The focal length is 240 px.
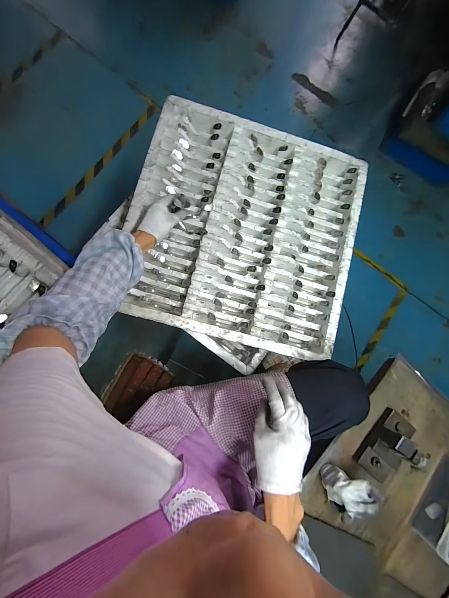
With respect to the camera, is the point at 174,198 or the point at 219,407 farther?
the point at 174,198

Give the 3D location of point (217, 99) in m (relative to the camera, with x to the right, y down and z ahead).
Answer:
(-0.044, -1.278, 1.511)

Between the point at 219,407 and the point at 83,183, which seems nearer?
the point at 219,407

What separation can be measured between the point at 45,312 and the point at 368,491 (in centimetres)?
60.9

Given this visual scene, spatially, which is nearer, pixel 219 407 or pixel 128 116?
pixel 219 407

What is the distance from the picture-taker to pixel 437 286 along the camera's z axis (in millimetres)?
1533

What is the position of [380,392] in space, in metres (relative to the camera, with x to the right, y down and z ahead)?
(0.345, 0.207, 0.523)

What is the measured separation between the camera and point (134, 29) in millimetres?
1610

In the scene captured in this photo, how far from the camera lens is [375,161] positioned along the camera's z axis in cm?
158.7

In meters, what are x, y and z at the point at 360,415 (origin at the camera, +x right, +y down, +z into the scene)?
(0.251, 0.215, 0.437)

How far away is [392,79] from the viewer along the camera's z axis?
1.57 meters

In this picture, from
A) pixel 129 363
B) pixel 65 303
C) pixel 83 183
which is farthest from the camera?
pixel 83 183

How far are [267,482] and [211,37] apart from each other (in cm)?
238.9

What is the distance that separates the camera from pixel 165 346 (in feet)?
4.05

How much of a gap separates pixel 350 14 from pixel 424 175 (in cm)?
122.1

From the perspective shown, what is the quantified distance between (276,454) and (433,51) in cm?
234.5

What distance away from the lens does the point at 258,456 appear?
32.5 cm

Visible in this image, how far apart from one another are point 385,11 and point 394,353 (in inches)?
95.92

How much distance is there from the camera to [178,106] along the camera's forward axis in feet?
1.92

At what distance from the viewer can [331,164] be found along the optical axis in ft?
2.09

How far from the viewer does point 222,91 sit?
1.53 meters

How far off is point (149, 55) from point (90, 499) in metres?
2.39

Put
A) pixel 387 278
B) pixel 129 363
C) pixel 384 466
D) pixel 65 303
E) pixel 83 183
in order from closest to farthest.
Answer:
1. pixel 65 303
2. pixel 384 466
3. pixel 129 363
4. pixel 83 183
5. pixel 387 278
